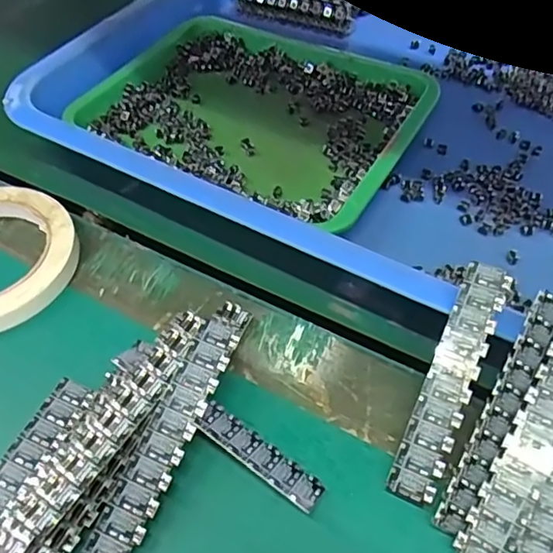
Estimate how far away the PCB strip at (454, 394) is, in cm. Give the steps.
Opposite edges: (494, 266), (406, 498)
Physical span ≈ 10.9 cm
Apparent span = √((494 - 406)² + (498 - 266)²) = 248 px
Focal length ≈ 590 px
Distance from the camera = focal length × physical span / apparent span = 590 × 10.9 / 248 = 25.9 cm
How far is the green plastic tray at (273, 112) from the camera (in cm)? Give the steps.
Opposite edges: (63, 119), (438, 86)
Physical span ≈ 26.1 cm
Apparent span = √((438 - 63)² + (119 - 86)²) = 376 px
Distance from the camera = focal length × physical span / apparent span = 590 × 26.1 / 376 = 41.0 cm
